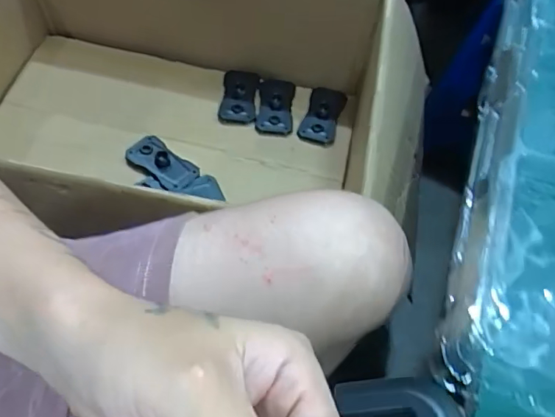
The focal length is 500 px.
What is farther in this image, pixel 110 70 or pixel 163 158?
pixel 110 70

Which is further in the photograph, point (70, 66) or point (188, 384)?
point (70, 66)

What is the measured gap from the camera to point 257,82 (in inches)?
33.42

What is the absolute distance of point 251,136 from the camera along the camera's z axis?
0.80 metres

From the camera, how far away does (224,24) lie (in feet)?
2.70

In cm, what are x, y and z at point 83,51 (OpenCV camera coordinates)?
(-33.6, -27.2, 87.3)

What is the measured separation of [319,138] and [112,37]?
1.400 feet

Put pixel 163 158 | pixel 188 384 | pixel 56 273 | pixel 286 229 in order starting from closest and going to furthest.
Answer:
pixel 188 384 → pixel 56 273 → pixel 286 229 → pixel 163 158

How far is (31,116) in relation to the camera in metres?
0.81

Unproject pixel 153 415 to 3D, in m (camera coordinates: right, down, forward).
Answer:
(-0.036, 0.060, 0.147)

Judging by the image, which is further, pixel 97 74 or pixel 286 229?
pixel 97 74

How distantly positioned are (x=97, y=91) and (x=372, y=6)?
1.492 ft

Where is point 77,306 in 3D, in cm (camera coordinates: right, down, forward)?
(-7.2, 3.6, 18.2)

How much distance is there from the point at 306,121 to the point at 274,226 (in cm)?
52.2

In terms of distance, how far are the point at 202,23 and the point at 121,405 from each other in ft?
2.55

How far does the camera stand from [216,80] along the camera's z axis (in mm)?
844

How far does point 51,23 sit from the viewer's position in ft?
2.95

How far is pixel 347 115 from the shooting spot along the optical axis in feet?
2.90

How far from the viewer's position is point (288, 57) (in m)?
0.86

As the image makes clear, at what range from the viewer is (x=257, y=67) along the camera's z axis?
0.89 metres

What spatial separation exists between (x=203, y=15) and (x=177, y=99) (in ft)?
0.46

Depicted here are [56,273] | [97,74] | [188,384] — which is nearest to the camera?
[188,384]

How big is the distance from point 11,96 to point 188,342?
31.74 inches
